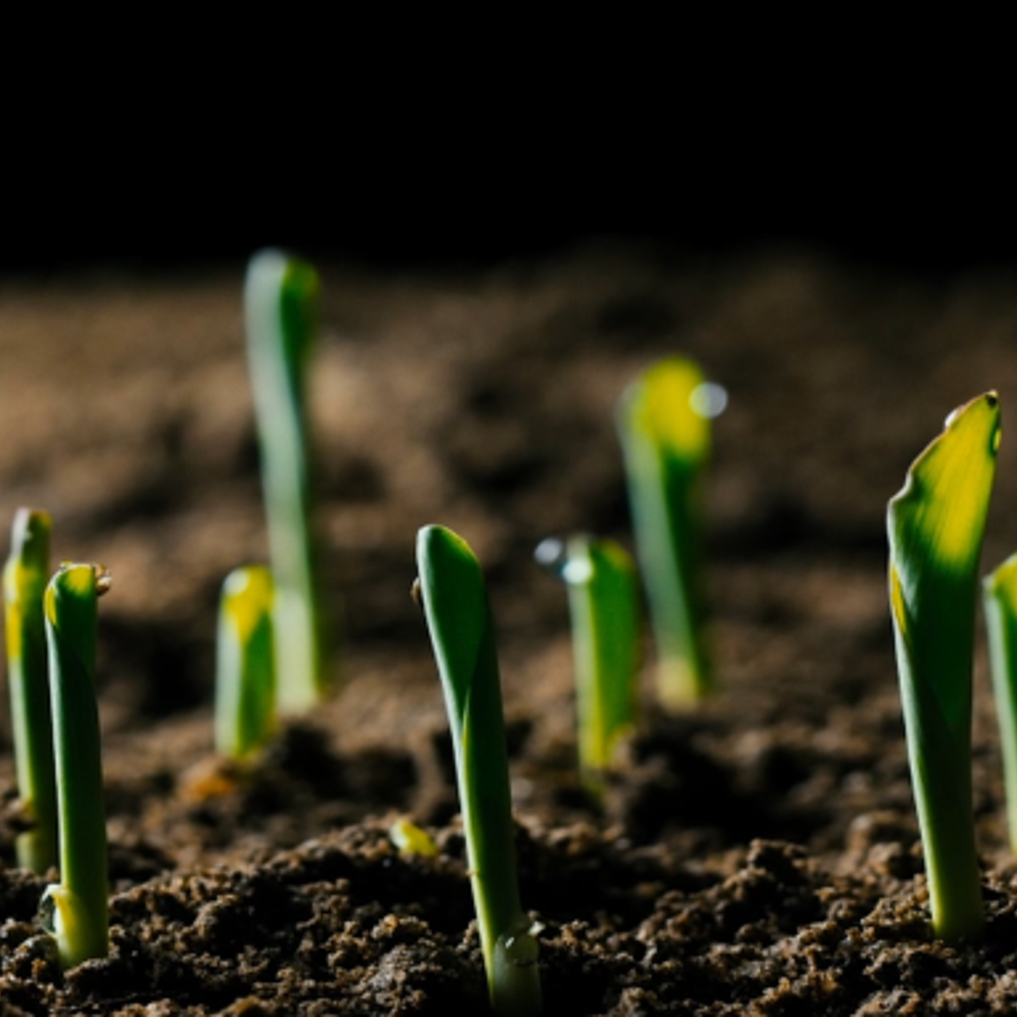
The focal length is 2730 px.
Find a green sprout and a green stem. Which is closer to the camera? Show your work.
Green sprout: pixel (944, 647), depth: about 24.3 cm
Green stem: pixel (287, 470), depth: about 33.8 cm
Compare the depths: 24.3 < 33.8
Closer: green sprout
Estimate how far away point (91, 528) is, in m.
0.407
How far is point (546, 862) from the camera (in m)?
0.277
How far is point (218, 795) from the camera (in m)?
0.310
